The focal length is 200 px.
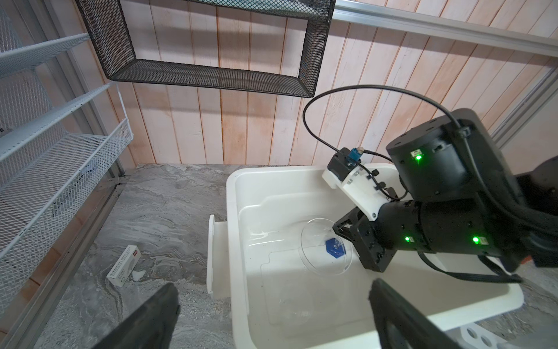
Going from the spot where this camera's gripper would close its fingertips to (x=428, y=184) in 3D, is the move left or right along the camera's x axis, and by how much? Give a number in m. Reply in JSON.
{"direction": "right", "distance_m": 0.145}

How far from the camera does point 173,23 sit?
1.256 feet

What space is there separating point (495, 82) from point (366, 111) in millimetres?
374

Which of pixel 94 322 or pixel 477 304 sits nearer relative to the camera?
pixel 477 304

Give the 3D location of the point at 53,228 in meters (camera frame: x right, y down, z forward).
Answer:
(-0.272, 0.055, 0.240)

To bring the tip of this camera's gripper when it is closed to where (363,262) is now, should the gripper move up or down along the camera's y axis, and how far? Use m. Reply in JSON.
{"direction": "down", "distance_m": 0.054}

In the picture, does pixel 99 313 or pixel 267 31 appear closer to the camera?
pixel 99 313

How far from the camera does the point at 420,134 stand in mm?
177

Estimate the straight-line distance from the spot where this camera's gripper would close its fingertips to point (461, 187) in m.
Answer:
0.19

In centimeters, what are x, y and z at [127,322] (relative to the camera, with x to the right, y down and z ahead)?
(-5.2, 4.8, 7.0)

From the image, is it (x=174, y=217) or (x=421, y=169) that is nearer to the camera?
(x=421, y=169)

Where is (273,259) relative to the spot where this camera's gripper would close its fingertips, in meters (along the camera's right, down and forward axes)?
(0.000, 0.098, 0.297)

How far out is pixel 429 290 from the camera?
306mm

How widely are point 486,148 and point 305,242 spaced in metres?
0.33

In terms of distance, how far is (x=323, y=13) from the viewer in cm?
28.0

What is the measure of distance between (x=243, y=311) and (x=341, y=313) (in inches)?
9.74

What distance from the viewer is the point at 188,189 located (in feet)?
1.65

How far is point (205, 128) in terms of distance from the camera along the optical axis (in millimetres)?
518

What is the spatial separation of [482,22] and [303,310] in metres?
0.72

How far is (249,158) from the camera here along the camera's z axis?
0.59 metres

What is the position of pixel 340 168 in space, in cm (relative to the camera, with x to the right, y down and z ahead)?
(9.1, -1.4, 26.5)

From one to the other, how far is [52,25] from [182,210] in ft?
1.26

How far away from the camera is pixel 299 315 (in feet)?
1.08

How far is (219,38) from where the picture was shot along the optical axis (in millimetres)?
409

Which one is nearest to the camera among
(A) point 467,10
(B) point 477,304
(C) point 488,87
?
(B) point 477,304

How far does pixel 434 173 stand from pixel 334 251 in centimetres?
28.0

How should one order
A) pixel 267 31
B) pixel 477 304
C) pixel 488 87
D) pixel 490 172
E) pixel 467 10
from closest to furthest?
pixel 490 172
pixel 477 304
pixel 267 31
pixel 467 10
pixel 488 87
